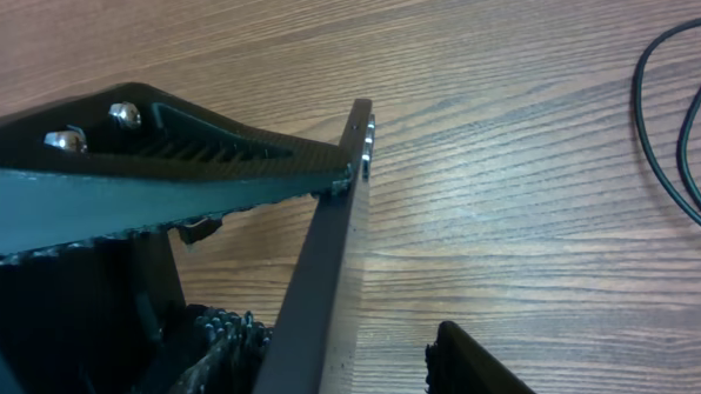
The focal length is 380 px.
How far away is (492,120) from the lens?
301mm

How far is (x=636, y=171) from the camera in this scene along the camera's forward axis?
26.9cm

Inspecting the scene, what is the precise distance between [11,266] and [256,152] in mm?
59

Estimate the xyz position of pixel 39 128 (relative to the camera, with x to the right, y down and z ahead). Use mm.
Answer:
(-61, -13, 75)

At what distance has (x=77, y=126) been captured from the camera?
83 millimetres

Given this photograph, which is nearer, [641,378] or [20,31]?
[641,378]

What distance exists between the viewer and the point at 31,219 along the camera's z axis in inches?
2.84

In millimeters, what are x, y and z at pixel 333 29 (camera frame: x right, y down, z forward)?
(-15, -154, 352)

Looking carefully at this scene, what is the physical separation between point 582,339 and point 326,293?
26.5 centimetres

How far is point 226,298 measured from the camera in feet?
1.091

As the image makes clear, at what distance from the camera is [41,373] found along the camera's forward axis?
9.3 cm

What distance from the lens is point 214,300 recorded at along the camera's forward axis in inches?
13.19

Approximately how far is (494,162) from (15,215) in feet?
0.938

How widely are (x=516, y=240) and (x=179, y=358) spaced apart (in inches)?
9.32

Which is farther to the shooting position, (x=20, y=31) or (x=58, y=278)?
(x=20, y=31)

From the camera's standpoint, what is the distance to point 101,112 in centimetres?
9.4

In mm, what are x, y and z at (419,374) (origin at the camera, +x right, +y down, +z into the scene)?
(52, 133, 284)

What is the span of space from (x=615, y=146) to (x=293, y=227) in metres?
0.256

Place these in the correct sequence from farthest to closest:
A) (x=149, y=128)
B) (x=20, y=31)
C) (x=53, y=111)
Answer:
1. (x=20, y=31)
2. (x=149, y=128)
3. (x=53, y=111)

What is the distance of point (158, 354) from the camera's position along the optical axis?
5.48 inches

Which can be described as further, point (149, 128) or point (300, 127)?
point (300, 127)

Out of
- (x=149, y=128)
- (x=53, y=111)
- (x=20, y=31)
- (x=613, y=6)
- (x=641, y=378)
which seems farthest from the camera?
(x=20, y=31)

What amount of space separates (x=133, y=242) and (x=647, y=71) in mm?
346
